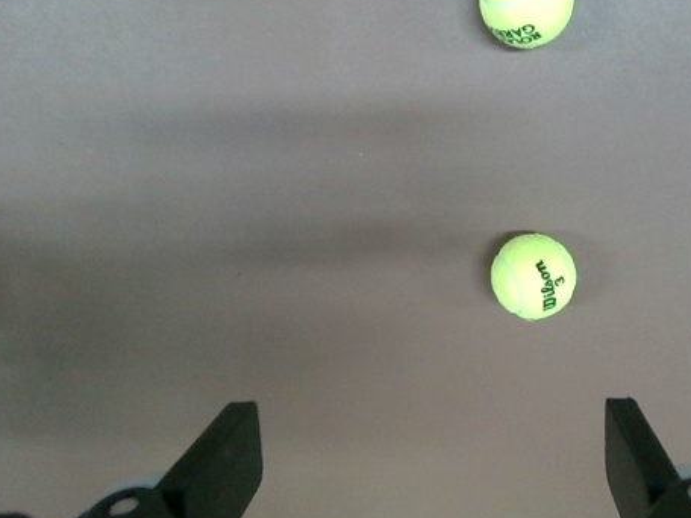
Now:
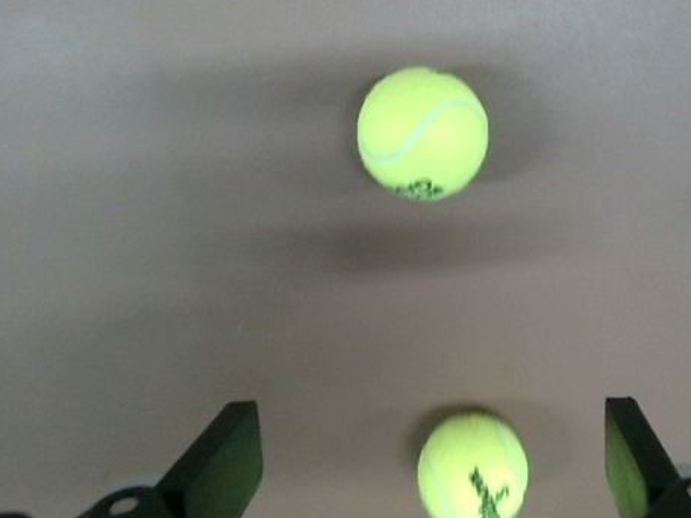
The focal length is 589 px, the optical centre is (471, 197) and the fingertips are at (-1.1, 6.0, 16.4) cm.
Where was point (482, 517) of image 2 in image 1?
[543, 296]
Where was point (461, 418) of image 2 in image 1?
[528, 234]
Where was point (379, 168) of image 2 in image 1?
[495, 13]
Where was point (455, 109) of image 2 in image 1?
out of view
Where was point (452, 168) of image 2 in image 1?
[549, 19]
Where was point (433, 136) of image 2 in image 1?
out of view
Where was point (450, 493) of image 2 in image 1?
[521, 277]
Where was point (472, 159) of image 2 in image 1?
[563, 14]
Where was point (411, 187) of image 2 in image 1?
[519, 30]
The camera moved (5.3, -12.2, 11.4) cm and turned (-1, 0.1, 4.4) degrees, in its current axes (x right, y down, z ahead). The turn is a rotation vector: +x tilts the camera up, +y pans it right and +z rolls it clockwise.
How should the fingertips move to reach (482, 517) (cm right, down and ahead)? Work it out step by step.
Same point in image 1: (543, 296)
Lens distortion: small
With the camera's turn undone = (543, 296) rotated by (1, -0.1, -4.4) degrees = (549, 280)
Disparity in y = 280 - 517 = -237 px
Pixels from centre = 280 - 197 = 83 px
Depth = (focal length * move down - pixels from centre * move ahead) / disparity = (589 * (-12.2) - 83 * 11.4) / (-237) = (-7185.8 - 946.2) / (-237) = -8132 / (-237) = 34.3 cm
Right of the camera ≈ 0.6 cm
Down from the camera ≈ 18.8 cm
From the fingertips = (right, down, depth) - fingertips = (0.6, 18.8, 34.3) - (-1.1, 6.0, 16.4) = (1.7, 12.8, 17.9) cm
Between the fingers? no
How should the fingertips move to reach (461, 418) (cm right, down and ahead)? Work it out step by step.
Same point in image 1: (528, 234)
Lens distortion: small
With the camera's turn undone = (528, 234) rotated by (1, -0.1, -4.4) degrees = (529, 219)
Disparity in y = 219 - 418 = -199 px
Pixels from centre = 219 - 197 = 22 px
Depth = (focal length * move down - pixels from centre * move ahead) / disparity = (589 * (-12.2) - 22 * 11.4) / (-199) = (-7185.8 - 250.8) / (-199) = -7436.6 / (-199) = 37.4 cm
Right of the camera = (x - centre x) * depth / focal length = (461 - 471) * 37.4 / 589 = -0.6 cm
Down from the camera = (y - centre y) * depth / focal length = (418 - 197) * 37.4 / 589 = 14.0 cm
From the fingertips = (right, down, depth) - fingertips = (-0.6, 14.0, 37.4) - (-1.1, 6.0, 16.4) = (0.5, 8.0, 21.0) cm
Between the fingers? no
